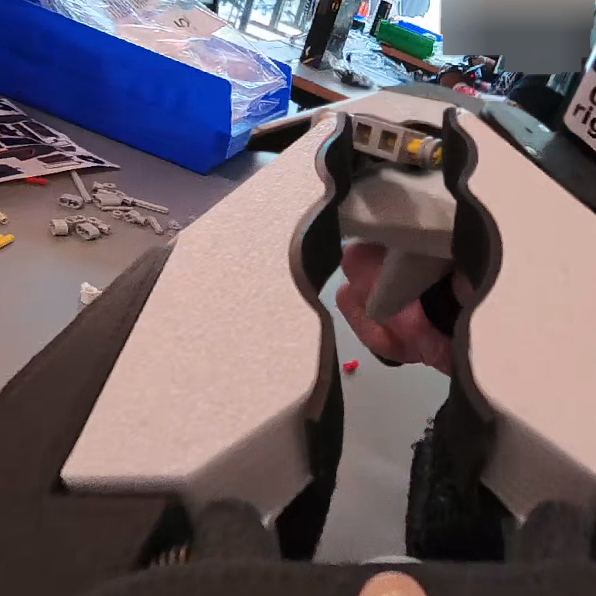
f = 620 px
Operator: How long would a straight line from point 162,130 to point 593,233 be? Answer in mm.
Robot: Approximately 577 millimeters
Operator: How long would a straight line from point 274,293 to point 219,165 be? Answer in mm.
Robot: Approximately 604 millimeters
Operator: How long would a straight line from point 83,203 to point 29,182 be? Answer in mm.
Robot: Approximately 46 millimeters
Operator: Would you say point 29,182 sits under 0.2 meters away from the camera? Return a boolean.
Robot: False
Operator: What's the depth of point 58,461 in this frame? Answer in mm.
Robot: Approximately 73 millimeters
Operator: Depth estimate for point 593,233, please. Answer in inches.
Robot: Approximately 3.5 inches
